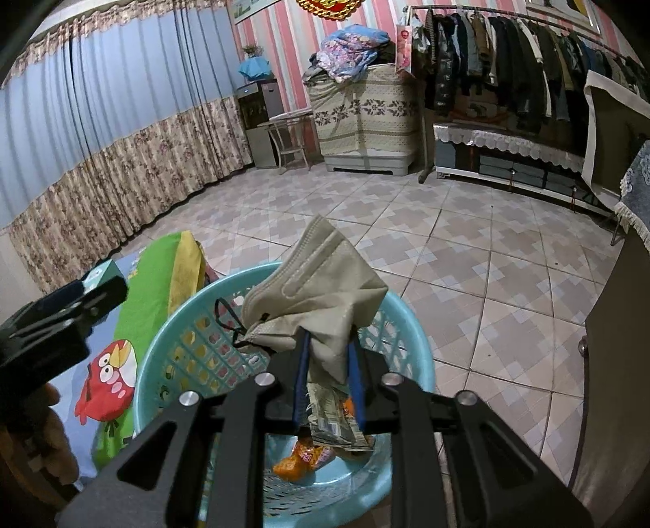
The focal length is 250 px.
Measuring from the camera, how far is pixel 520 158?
1.195 meters

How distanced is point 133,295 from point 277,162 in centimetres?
255.8

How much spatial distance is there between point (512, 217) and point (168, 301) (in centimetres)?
156.0

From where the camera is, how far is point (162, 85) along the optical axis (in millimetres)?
1614

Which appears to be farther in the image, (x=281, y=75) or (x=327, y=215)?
(x=281, y=75)

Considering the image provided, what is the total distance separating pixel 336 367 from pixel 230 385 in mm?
250

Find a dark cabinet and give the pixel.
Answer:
(609, 366)

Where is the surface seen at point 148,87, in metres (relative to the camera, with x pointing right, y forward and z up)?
(-1.756, 1.498, 1.773)

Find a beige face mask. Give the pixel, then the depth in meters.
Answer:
(321, 293), 0.126 meters

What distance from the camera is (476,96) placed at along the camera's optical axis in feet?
4.307

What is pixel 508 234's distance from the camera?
101.6cm

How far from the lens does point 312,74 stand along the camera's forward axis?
4.972 ft

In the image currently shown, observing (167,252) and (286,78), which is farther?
(286,78)

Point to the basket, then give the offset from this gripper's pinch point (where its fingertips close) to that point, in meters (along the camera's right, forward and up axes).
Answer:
(171, 325), offset (-0.158, 0.085, -0.023)

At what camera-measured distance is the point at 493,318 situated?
0.699 meters

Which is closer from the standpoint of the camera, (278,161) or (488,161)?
(488,161)

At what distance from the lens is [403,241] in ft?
3.664

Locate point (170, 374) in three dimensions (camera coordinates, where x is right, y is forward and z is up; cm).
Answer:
(-15.5, 19.8, -10.8)

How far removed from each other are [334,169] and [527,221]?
160.4cm

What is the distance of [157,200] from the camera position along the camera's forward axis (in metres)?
2.078
